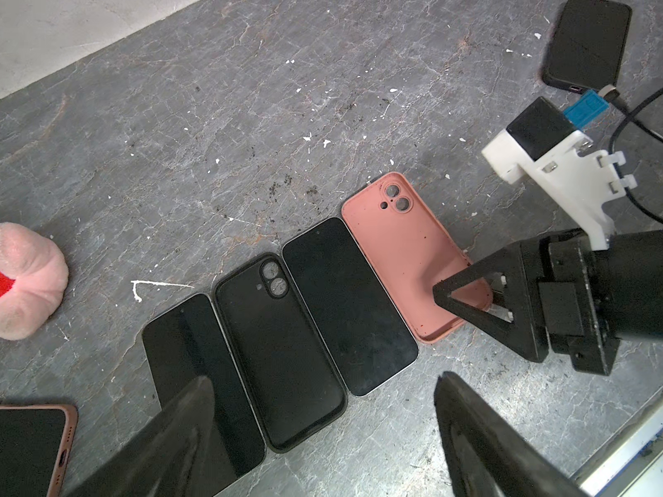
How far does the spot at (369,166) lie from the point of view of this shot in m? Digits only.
0.316
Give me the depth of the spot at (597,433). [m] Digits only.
0.228
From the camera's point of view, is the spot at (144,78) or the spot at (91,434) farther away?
spot at (144,78)
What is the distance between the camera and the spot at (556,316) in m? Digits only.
0.164
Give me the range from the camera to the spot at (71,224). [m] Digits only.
0.313
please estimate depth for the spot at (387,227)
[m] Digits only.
0.290
